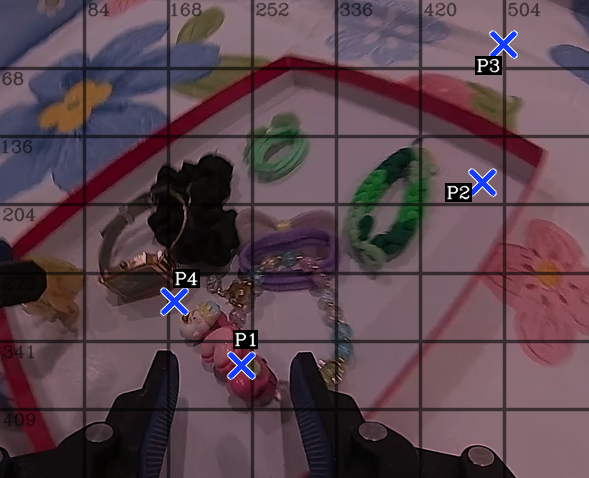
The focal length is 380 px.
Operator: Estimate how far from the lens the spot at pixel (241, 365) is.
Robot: Roughly 13.6 cm.
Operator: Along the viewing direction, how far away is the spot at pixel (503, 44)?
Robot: Roughly 26.4 cm.
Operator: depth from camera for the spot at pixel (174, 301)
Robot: Roughly 18.2 cm.
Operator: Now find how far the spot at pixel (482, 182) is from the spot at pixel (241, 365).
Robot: Roughly 17.3 cm.
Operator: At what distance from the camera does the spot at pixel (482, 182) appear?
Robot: Roughly 20.6 cm.
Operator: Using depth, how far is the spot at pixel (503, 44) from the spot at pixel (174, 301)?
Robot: Roughly 33.4 cm.
